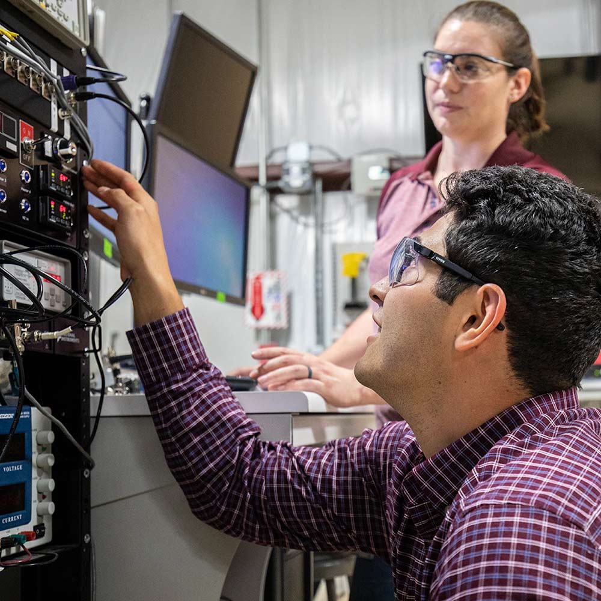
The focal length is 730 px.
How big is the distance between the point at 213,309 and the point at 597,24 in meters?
2.20

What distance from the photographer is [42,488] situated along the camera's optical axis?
1042 mm

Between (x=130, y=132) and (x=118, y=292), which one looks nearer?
(x=118, y=292)

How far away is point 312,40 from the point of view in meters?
3.49

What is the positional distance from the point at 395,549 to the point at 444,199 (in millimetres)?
466

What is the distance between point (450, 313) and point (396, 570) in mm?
318

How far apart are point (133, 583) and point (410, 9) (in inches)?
118

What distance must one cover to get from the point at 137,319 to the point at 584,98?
258 centimetres

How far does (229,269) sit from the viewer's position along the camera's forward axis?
2.12 metres

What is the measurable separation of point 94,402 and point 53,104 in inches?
18.4

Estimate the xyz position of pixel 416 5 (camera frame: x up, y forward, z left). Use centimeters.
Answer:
(138, 343, -54)

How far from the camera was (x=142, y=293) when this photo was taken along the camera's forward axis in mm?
1142

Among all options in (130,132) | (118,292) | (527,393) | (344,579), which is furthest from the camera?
(344,579)

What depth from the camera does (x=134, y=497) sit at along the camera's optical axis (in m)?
1.19

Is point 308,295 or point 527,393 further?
point 308,295

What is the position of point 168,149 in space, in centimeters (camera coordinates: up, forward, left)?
(35, 170, 31)

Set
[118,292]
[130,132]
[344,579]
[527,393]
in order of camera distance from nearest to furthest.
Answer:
[527,393]
[118,292]
[130,132]
[344,579]

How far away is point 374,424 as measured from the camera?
1.84m

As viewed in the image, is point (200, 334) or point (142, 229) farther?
point (200, 334)

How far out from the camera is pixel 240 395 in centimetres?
119

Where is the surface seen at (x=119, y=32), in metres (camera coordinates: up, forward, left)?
(1.31, 3.57, 0.88)

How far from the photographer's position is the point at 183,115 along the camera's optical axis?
2123 mm

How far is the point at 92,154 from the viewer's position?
4.18ft
